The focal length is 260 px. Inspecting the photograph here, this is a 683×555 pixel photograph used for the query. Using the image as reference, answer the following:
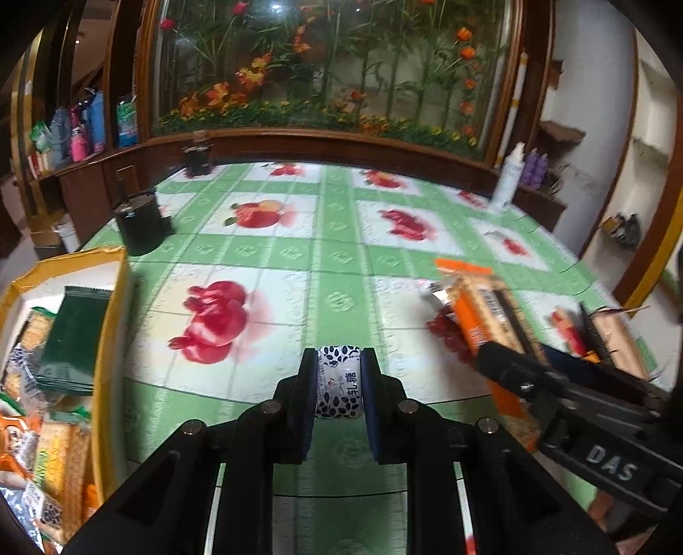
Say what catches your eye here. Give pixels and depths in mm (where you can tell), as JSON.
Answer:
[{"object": "yellow box", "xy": [112, 316]}, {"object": "small blue-and-white nougat candy", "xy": [340, 384], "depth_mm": 111}]

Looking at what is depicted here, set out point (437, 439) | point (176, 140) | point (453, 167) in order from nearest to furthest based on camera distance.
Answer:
point (437, 439), point (176, 140), point (453, 167)

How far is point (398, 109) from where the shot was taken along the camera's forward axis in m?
1.03

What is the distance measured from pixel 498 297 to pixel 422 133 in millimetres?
1264

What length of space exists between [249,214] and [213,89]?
105.3 centimetres

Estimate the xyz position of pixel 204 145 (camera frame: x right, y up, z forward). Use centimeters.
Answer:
(-26.9, 28.1, 41.7)

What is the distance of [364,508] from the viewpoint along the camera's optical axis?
106mm

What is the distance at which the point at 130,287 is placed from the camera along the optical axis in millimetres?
182

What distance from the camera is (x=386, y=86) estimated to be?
0.95m

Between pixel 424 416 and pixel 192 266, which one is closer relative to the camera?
pixel 424 416

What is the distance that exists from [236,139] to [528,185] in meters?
1.51

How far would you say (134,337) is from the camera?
0.16 metres

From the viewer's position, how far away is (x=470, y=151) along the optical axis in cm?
113.0

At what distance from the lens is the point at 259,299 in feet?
0.71

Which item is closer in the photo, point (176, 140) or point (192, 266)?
point (192, 266)

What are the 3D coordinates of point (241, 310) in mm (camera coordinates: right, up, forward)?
(-80, -19, 204)

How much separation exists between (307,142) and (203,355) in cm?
111.0

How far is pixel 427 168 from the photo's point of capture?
1151 mm
